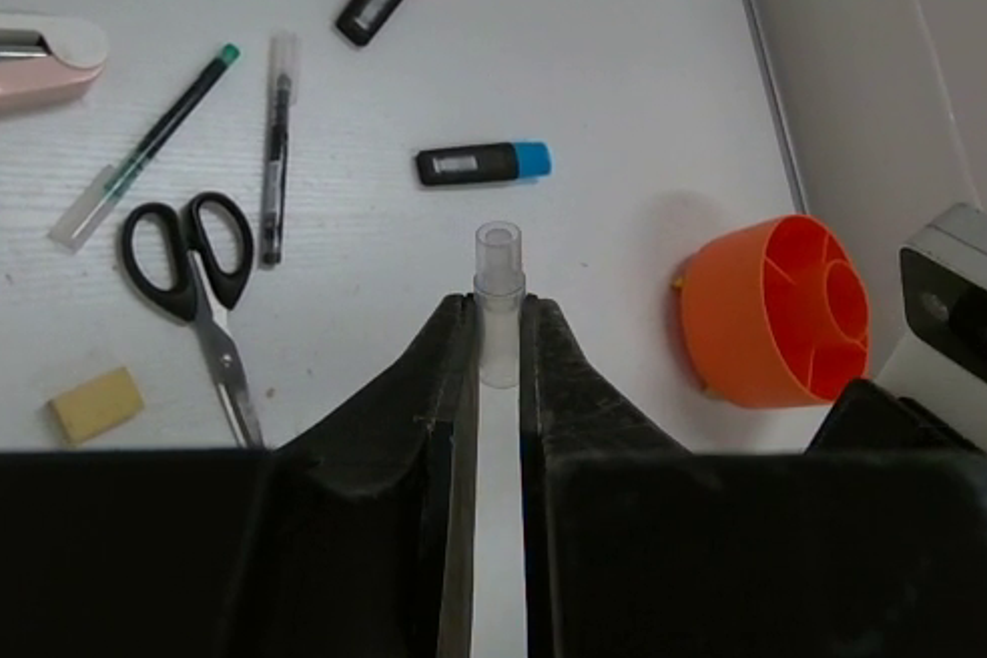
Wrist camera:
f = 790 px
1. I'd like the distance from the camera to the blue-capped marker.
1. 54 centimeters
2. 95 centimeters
1.
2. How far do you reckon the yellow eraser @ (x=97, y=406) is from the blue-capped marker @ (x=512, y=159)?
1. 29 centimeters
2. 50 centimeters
1.
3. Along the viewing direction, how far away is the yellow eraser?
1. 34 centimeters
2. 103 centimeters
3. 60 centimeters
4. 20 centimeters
1.
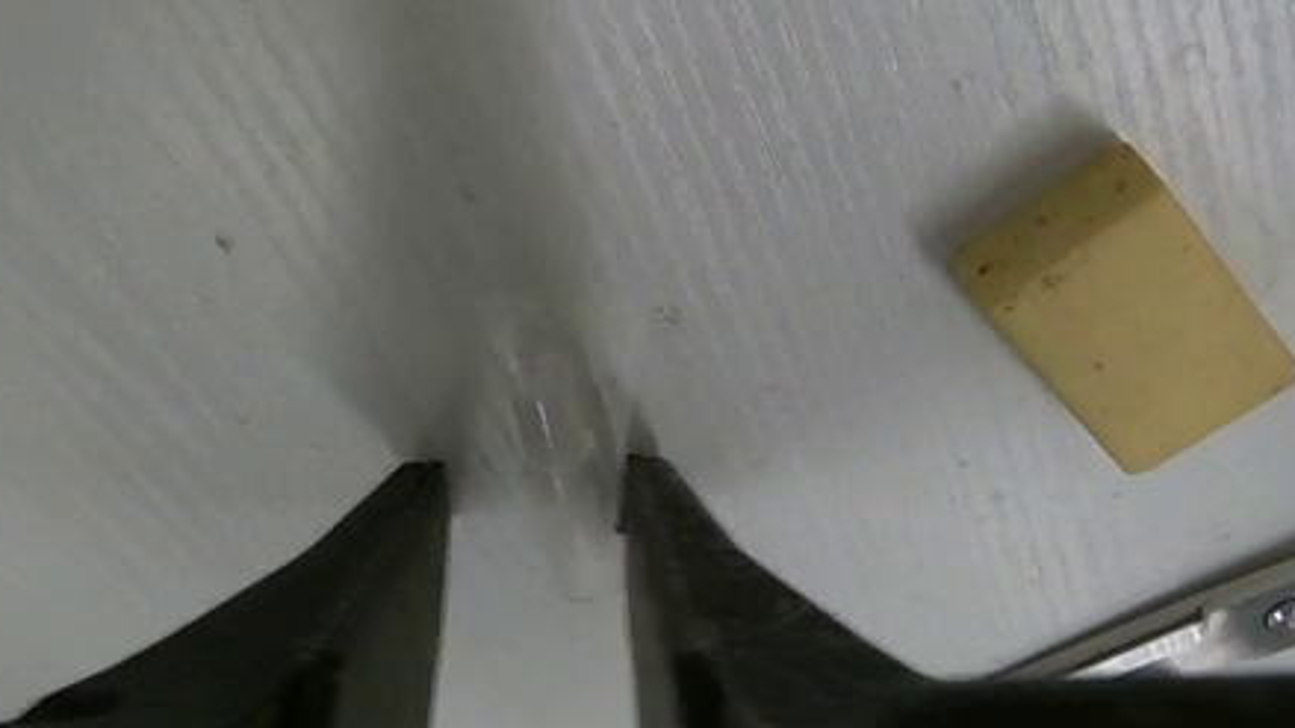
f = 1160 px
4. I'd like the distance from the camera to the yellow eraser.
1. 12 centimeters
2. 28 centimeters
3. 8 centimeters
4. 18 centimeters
1.
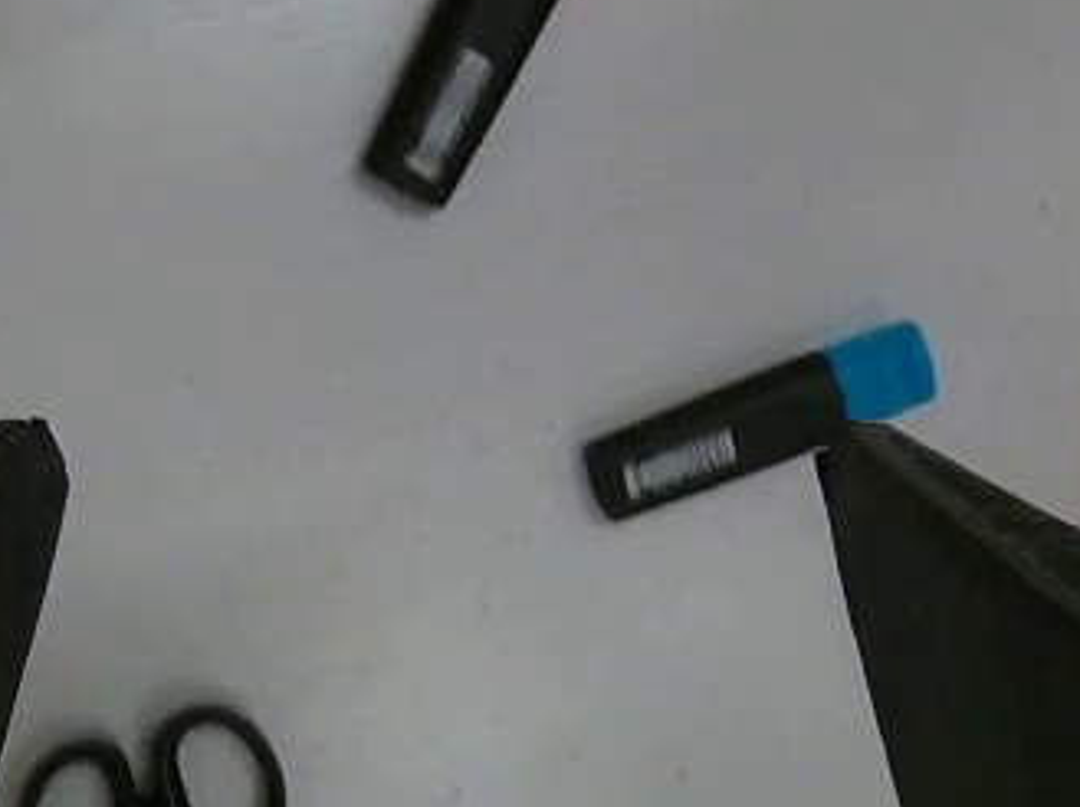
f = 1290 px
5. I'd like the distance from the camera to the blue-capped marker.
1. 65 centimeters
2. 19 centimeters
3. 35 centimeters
3.
